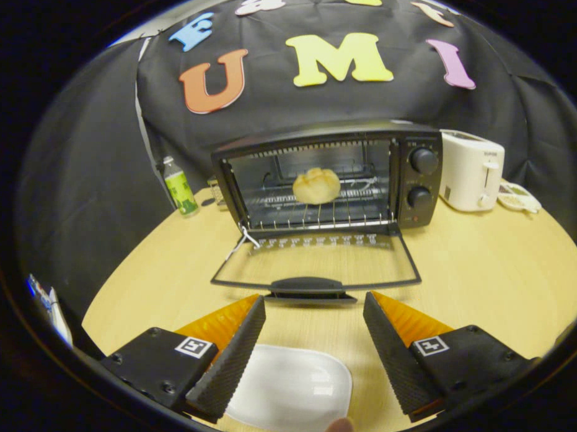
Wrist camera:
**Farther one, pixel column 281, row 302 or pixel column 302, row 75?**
Pixel column 302, row 75.

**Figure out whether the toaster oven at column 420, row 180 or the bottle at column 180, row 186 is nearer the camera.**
The toaster oven.

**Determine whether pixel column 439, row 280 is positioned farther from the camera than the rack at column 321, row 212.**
Nope.

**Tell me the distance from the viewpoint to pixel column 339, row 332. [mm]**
177 mm.

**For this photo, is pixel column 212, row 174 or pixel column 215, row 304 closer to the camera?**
Pixel column 215, row 304.

